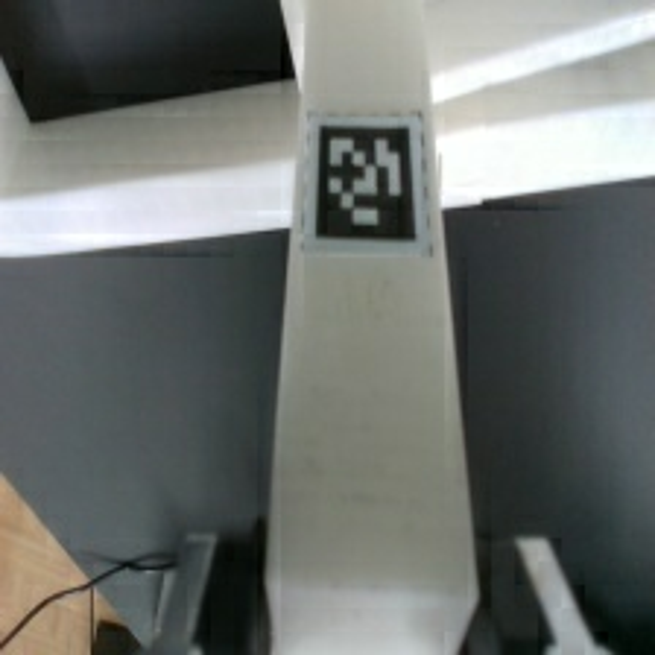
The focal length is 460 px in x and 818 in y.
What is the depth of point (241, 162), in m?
0.19
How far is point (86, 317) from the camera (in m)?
0.29
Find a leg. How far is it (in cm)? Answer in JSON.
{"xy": [366, 381], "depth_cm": 7.5}
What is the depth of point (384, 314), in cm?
7.9
